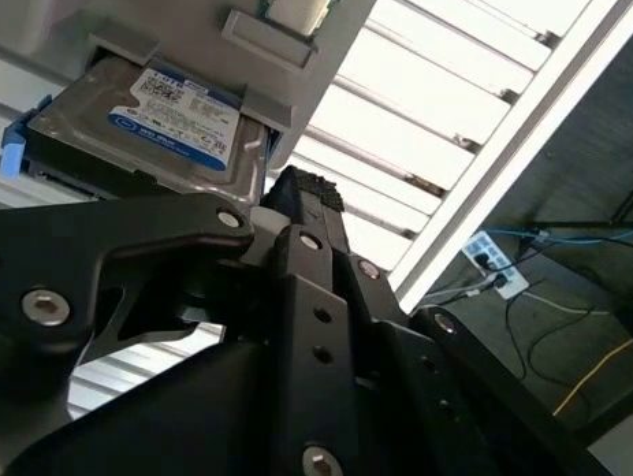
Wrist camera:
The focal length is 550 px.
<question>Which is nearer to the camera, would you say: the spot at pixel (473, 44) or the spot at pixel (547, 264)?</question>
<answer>the spot at pixel (473, 44)</answer>
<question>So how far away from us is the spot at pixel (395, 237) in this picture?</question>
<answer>approx. 0.424 metres</answer>
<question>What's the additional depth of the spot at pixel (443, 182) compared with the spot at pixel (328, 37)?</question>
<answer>approx. 0.067 metres</answer>
